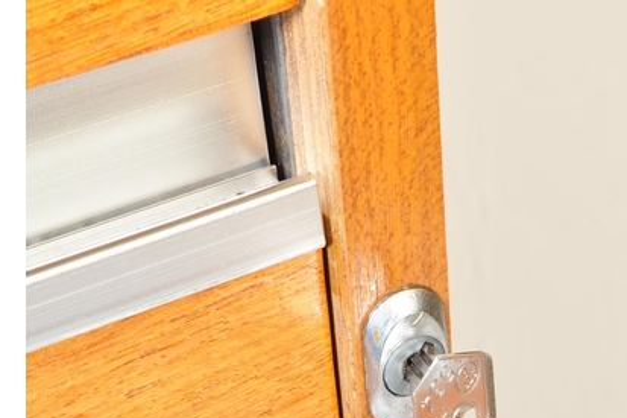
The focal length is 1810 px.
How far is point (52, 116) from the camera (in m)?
0.403
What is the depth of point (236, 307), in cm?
43.8
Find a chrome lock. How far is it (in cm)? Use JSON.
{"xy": [427, 376], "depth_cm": 44.4}
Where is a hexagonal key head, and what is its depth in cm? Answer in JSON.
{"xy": [454, 405], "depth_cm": 44.9}
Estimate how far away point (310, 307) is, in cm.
44.8
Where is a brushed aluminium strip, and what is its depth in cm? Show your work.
Pixel: (172, 260)
Endpoints: (26, 315), (318, 205)
Size in pixels = sqrt((318 - 26)^2 + (315 - 205)^2) = 312 px
Real size ≈ 7.2 cm
Depth = focal length * real size / size in pixels = 1810 * 7.2 / 312 = 41.8 cm
